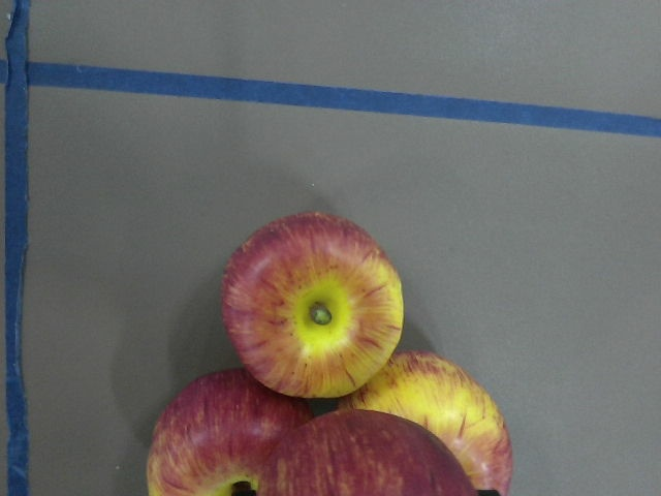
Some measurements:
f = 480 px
<question>Camera-wise, the point at column 16, row 137 or the point at column 552, row 403, which is closer?
A) the point at column 552, row 403
B) the point at column 16, row 137</question>
<answer>B</answer>
<question>I'd like the distance from the camera to the point at column 202, row 192.
A) 0.404 m
B) 0.217 m
C) 0.063 m
D) 0.117 m</question>
<answer>B</answer>
<question>Quick one: depth of the point at column 518, row 90?
A) 0.227 m
B) 0.116 m</question>
<answer>A</answer>
